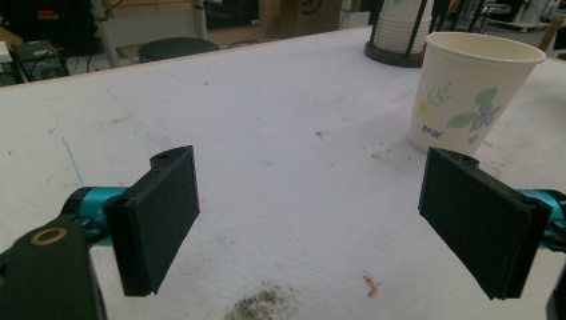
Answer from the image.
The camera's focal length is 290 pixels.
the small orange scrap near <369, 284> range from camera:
14 cm
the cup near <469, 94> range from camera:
19 cm
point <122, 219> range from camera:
7 cm
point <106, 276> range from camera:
13 cm
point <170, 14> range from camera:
169 cm
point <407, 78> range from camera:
37 cm
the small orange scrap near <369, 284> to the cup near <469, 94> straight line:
14 cm
